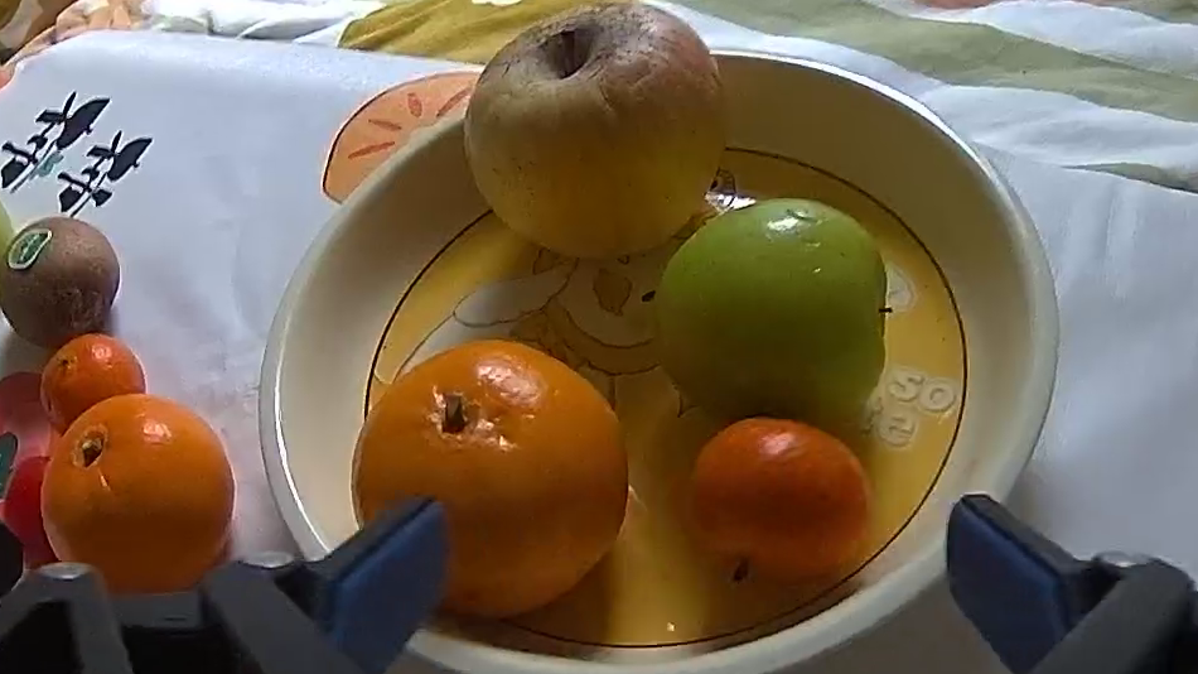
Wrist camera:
<question>Which way should I slide the picture under the crop box to centre the bowl near (x=414, y=270), right or left?
Options: left | right</question>
<answer>right</answer>
<question>If the right half of the photo were blacked out, could you still see the part of the bowl near (x=414, y=270)?
Options: no | yes</question>
<answer>yes</answer>
<question>Suppose the image is rotated 180 degrees. Which of the tangerine near (x=491, y=429) or the apple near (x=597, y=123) would end up nearer the bottom edge?
Options: the apple | the tangerine</question>
<answer>the apple</answer>
